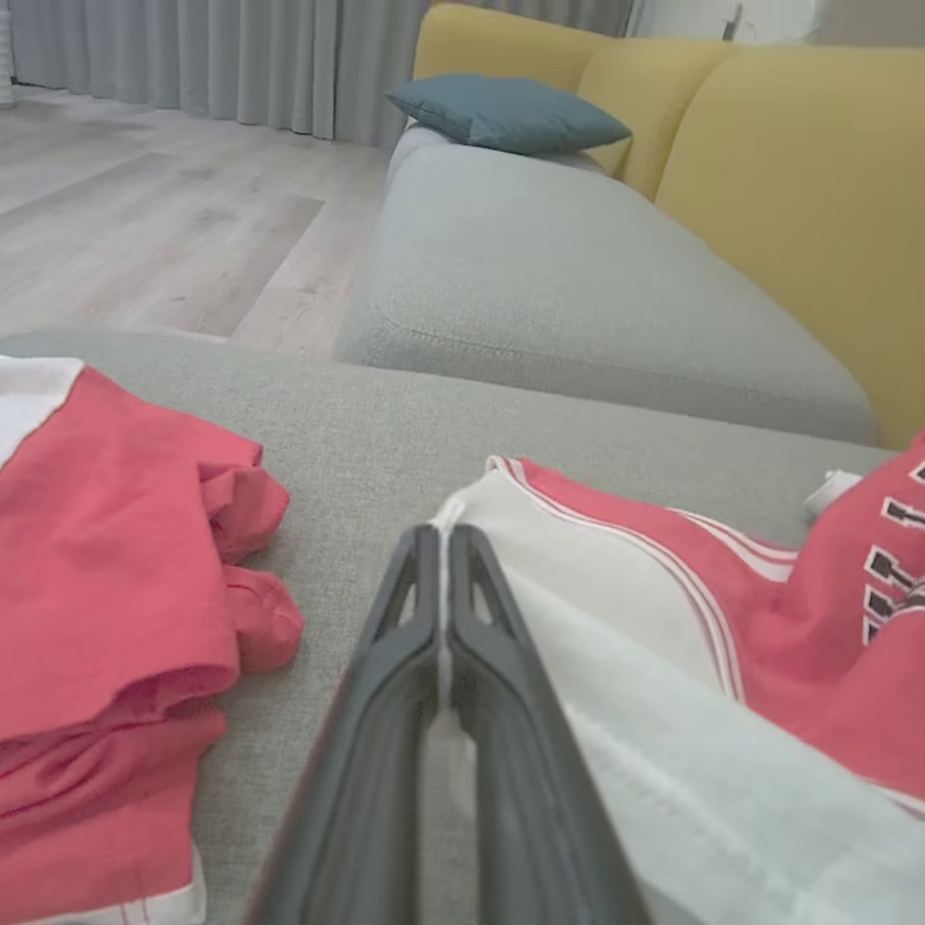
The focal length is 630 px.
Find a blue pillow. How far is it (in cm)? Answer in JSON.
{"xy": [506, 113], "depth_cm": 146.6}
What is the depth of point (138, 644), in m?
0.156
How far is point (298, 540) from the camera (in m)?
0.256
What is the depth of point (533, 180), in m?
1.132
